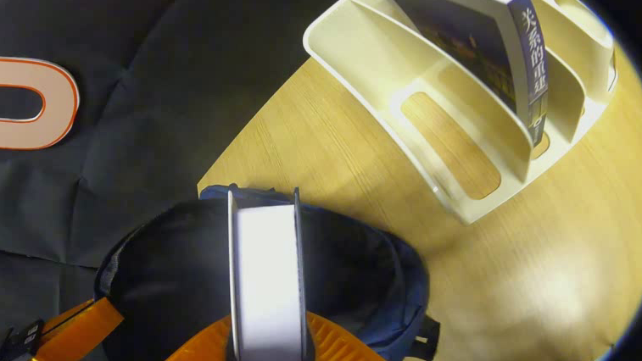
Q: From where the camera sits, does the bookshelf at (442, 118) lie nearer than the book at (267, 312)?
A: no
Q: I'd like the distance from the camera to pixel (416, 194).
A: That's 34.1 centimetres.
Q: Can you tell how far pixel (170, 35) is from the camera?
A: Roughly 32.6 centimetres.
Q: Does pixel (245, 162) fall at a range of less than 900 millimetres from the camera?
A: yes
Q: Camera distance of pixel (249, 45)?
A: 43.0 centimetres.
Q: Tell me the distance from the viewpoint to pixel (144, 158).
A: 53.1 centimetres.
